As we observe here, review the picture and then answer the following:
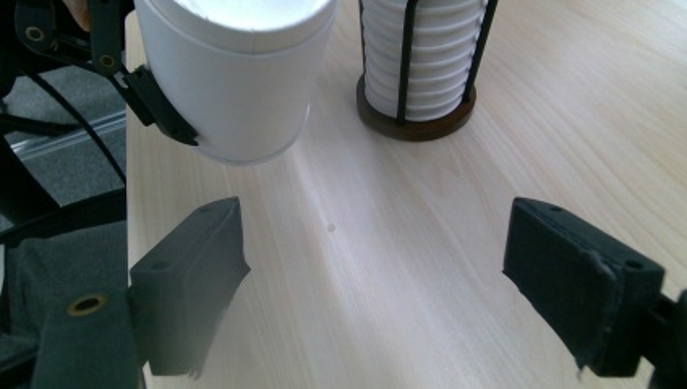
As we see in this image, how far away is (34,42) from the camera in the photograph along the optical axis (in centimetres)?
13.2

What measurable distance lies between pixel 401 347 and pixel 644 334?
16.6cm

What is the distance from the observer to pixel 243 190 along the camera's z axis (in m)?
0.29

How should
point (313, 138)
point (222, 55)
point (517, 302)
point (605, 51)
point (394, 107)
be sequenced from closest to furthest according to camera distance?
point (222, 55)
point (517, 302)
point (394, 107)
point (313, 138)
point (605, 51)

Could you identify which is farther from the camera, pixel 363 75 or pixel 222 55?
pixel 363 75

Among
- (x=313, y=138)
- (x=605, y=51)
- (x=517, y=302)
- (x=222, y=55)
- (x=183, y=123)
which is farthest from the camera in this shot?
(x=605, y=51)

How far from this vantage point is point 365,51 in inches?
11.04

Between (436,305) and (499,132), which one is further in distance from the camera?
(499,132)

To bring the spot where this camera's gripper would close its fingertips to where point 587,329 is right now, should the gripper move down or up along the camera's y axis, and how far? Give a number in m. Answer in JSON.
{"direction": "down", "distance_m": 0.021}

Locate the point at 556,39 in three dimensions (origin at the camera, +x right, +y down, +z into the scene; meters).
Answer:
(0.220, -0.159, 0.360)

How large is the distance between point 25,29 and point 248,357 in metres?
0.20

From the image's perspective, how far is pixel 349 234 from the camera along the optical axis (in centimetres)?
26.0

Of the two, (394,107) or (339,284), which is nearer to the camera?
(339,284)

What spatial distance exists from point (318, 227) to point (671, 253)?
0.785 feet

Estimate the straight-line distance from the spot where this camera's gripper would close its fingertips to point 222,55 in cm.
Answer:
7.3

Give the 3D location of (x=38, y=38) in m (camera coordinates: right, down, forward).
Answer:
(-0.116, -0.059, 0.133)

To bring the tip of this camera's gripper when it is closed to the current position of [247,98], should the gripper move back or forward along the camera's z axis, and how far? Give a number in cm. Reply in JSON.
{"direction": "forward", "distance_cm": 2.7}

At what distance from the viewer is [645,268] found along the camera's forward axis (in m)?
0.06

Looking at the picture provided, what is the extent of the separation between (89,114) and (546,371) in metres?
1.61

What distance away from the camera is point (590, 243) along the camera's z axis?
0.07 meters

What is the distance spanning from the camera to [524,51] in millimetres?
354

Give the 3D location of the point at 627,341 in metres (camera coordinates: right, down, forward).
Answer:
(0.055, 0.028, 0.067)

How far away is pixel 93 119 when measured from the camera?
130.8cm

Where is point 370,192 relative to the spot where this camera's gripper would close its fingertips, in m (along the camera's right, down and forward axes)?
(0.013, -0.008, 0.166)

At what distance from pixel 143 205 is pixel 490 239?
0.888ft

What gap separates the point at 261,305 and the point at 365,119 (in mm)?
180

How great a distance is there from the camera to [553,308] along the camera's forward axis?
0.08 metres
